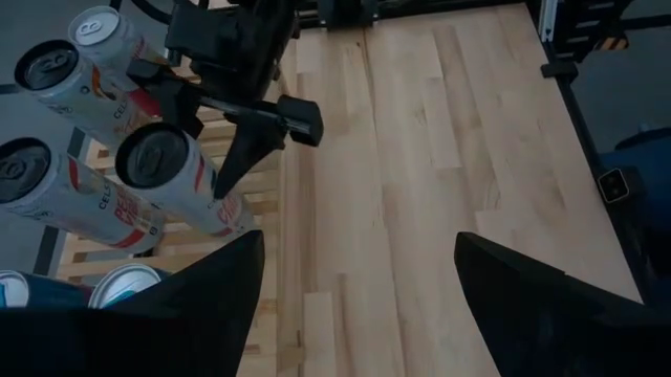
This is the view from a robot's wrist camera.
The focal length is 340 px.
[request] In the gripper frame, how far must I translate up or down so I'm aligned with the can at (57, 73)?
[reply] up: 2.1 inches
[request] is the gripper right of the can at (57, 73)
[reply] yes
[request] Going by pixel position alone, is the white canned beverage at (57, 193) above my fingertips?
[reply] yes
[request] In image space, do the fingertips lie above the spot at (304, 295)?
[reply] yes
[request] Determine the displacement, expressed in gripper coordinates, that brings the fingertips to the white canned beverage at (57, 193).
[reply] left: 8.4 inches, down: 1.1 inches, forward: 5.2 inches
